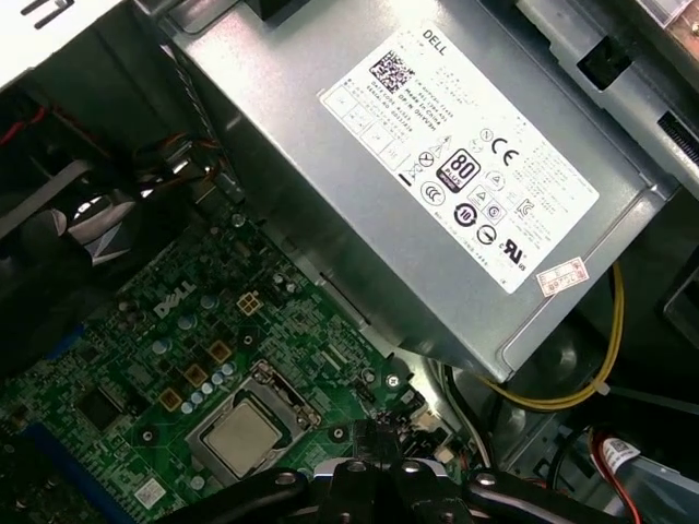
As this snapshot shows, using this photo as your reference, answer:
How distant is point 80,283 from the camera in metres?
0.165

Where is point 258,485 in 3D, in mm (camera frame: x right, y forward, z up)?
(-21, 97, -49)

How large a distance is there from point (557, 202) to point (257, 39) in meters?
0.100

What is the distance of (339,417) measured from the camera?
25.3 centimetres

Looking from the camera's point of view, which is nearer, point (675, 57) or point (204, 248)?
point (675, 57)

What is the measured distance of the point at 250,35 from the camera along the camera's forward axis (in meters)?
0.123

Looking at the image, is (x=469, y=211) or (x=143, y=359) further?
(x=143, y=359)

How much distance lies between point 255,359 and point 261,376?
1.0cm

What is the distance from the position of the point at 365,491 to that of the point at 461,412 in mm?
179

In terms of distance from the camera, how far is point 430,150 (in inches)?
4.95

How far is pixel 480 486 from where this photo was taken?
103 millimetres

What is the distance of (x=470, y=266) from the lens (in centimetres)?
12.3

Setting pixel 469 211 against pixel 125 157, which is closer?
pixel 469 211

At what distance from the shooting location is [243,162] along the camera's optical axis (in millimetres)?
181

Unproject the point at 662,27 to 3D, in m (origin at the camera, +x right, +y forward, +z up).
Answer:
(0.087, 0.119, 0.067)

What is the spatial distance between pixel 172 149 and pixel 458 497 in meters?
0.193

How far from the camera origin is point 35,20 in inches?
3.99
